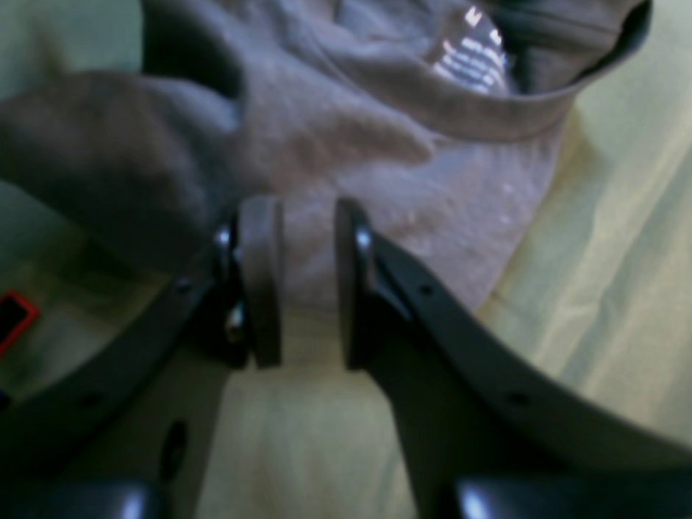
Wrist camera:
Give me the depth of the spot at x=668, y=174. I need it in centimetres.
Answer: I'd say 24.9 centimetres.
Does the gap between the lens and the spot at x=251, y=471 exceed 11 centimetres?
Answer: Yes
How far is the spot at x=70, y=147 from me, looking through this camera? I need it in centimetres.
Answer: Close to 11.4 centimetres.
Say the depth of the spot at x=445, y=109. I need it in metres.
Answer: Its depth is about 0.165 metres.
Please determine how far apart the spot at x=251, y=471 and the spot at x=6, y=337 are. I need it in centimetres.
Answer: Close to 13.2 centimetres.
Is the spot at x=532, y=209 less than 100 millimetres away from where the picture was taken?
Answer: No
